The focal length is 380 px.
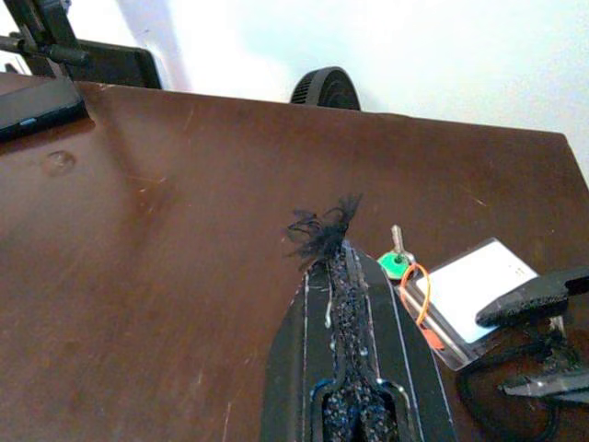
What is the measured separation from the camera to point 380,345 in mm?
71

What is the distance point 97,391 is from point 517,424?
222 mm

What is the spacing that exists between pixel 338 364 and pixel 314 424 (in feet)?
0.037

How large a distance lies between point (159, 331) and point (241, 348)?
5.2cm

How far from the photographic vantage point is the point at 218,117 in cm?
38.6

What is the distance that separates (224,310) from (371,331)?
17.7 cm

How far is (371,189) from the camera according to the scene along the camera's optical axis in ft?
1.018

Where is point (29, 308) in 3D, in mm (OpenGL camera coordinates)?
(-172, -58, -239)

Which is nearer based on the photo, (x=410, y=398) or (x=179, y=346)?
(x=410, y=398)

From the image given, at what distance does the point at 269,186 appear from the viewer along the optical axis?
0.315 m

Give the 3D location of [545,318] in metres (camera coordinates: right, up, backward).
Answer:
(0.146, -0.059, -0.221)

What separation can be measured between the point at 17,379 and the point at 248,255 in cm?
14.9

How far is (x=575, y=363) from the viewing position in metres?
0.203

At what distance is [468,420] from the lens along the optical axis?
0.190 metres

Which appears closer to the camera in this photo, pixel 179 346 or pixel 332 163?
pixel 179 346

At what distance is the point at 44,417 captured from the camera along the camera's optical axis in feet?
0.645

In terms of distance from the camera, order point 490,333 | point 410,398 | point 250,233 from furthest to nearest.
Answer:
1. point 250,233
2. point 490,333
3. point 410,398

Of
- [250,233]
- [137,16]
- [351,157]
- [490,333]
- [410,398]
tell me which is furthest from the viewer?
[137,16]

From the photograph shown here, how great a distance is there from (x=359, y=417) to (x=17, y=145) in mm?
418

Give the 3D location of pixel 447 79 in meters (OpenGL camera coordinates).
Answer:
(0.313, 0.292, -0.783)

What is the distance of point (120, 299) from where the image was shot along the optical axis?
0.243 meters

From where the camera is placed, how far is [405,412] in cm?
6.1

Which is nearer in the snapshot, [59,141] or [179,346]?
[179,346]
